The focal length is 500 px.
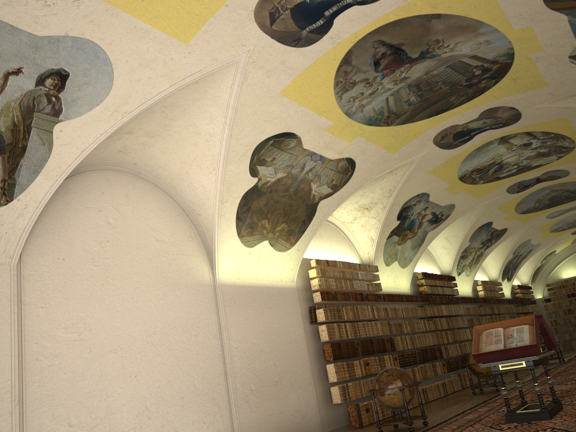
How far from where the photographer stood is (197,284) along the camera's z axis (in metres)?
11.7

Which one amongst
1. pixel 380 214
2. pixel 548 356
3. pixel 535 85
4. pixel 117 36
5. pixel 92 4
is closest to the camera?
pixel 92 4

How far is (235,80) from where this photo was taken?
9527 millimetres

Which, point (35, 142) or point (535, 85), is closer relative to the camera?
point (35, 142)

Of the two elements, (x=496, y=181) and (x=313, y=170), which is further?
(x=496, y=181)

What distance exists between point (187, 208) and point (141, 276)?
225 cm

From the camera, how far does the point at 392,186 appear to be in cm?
1630

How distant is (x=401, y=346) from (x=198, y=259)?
348 inches

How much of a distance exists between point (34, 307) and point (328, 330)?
26.4 ft

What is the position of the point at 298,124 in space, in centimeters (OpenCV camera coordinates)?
(25, -234, 1144)

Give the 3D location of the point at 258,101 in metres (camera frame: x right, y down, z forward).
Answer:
(-0.61, -2.56, 10.26)

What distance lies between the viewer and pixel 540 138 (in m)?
15.8

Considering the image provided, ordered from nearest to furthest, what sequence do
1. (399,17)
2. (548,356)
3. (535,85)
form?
(399,17) < (535,85) < (548,356)

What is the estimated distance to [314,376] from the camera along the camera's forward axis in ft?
46.0

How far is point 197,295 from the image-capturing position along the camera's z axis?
11.6m

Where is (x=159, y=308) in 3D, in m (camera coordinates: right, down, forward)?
(-2.73, 1.75, 10.60)

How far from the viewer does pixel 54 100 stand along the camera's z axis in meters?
7.97

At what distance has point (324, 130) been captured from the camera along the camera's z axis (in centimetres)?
1206

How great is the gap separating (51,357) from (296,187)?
281 inches

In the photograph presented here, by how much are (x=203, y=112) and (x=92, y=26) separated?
299cm

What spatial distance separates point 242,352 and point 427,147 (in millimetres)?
8030

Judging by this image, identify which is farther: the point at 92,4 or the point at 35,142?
the point at 35,142

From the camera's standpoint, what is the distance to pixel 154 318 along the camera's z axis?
10.4 meters
